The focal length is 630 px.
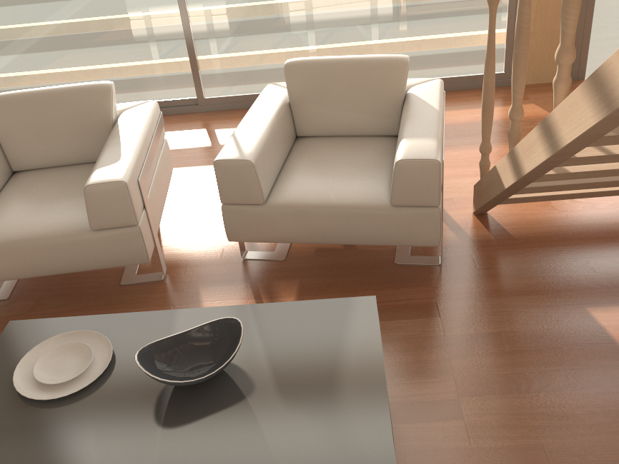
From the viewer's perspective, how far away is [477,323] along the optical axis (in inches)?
94.1

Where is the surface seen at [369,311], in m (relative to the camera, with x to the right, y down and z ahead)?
(0.19, 0.26, 2.05)

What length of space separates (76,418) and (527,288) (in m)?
1.72

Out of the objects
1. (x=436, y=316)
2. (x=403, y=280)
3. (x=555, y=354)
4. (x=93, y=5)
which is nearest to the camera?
(x=555, y=354)

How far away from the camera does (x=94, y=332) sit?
2069 millimetres

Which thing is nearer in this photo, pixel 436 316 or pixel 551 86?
pixel 436 316

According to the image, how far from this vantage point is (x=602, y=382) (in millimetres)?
2092

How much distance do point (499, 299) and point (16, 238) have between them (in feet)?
6.28

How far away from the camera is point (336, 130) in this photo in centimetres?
297

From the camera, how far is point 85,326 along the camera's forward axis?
2.13 meters

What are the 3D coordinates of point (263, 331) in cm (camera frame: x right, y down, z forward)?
(-15, 32, 202)

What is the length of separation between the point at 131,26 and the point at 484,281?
2965 millimetres

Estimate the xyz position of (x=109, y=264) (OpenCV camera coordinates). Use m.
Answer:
(-0.81, 0.13, 2.59)

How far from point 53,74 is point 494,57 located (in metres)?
3.16

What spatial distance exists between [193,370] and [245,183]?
86 cm

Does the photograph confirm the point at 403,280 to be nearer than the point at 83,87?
Yes

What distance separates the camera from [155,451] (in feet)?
5.47

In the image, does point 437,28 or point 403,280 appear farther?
point 437,28

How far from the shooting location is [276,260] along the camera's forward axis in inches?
113

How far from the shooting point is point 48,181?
9.39 feet

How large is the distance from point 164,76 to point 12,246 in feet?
7.27

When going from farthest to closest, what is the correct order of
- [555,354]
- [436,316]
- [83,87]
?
1. [83,87]
2. [436,316]
3. [555,354]

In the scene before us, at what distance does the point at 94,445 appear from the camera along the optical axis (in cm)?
170
